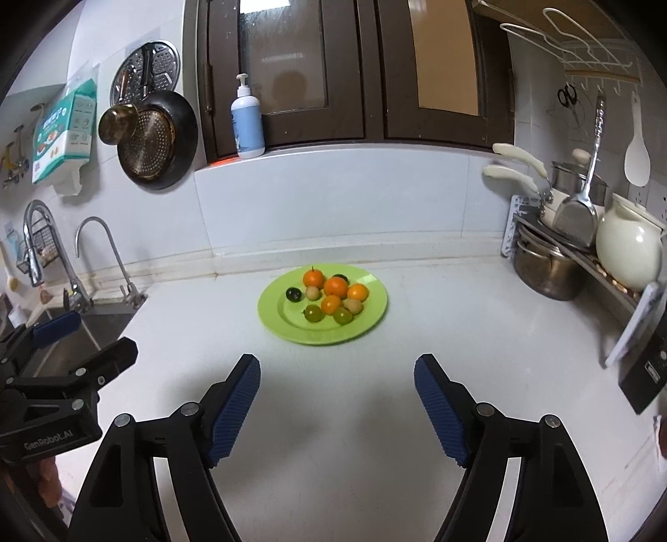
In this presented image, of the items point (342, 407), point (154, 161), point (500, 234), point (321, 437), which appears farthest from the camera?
point (500, 234)

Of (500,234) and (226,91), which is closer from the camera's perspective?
(226,91)

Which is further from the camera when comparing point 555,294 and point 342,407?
point 555,294

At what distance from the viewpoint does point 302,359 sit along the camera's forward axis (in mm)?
341

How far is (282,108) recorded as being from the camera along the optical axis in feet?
1.462

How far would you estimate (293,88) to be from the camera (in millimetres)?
423

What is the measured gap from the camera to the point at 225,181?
17.88 inches

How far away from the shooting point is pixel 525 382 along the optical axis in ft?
0.867

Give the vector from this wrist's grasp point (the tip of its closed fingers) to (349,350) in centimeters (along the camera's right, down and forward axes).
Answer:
(1.6, 5.3, 22.2)

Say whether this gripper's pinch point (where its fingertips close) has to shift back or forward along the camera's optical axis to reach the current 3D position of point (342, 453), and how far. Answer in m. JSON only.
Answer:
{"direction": "forward", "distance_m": 0.097}

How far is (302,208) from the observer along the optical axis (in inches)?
19.71

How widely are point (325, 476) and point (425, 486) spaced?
0.100 m

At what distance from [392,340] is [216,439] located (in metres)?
0.322

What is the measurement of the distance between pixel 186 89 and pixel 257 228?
36.2 cm

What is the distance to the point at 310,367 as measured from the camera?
0.329 metres

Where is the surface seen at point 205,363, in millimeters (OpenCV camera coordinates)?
(-197, 116, 336)

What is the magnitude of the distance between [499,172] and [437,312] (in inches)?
12.77

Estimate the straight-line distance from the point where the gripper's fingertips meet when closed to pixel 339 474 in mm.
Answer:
169

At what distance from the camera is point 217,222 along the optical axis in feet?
1.647

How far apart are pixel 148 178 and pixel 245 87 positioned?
0.270 meters

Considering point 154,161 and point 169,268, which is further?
point 169,268

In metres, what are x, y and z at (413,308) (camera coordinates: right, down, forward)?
(0.128, 0.037, 0.419)

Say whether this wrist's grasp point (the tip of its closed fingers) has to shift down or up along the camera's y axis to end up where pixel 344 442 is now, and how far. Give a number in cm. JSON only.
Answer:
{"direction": "down", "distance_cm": 13.0}

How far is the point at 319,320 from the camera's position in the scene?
400mm

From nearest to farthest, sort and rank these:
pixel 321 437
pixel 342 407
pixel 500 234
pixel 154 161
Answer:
pixel 321 437 → pixel 342 407 → pixel 154 161 → pixel 500 234

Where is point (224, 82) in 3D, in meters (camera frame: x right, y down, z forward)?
(-0.243, -0.439, 0.382)

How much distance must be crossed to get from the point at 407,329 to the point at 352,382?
127 mm
